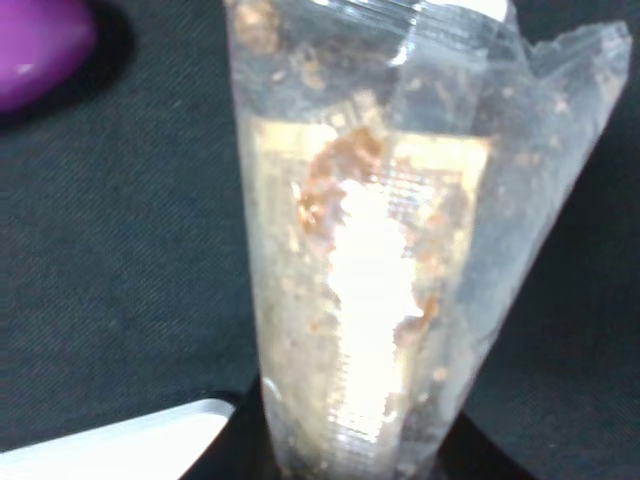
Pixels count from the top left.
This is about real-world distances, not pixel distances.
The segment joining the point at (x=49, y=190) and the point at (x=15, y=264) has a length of 1.5 inches.
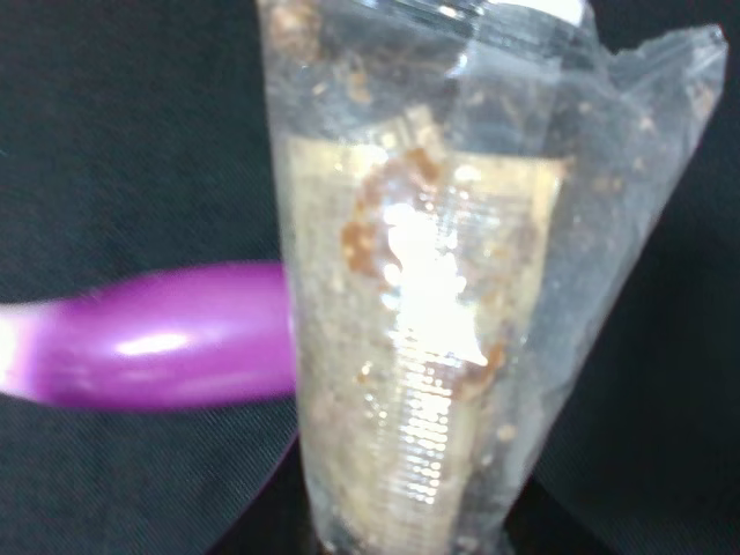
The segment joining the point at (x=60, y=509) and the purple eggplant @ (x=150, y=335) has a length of 4.2 inches.
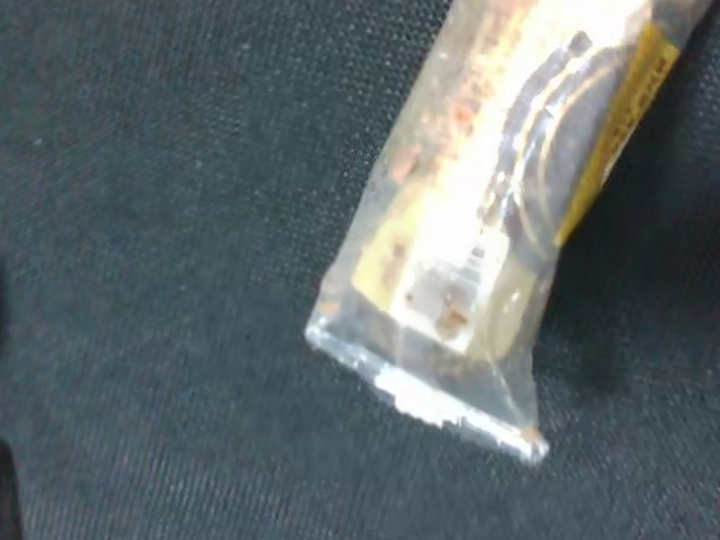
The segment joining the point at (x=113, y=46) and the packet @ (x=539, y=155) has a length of 4.0 inches.
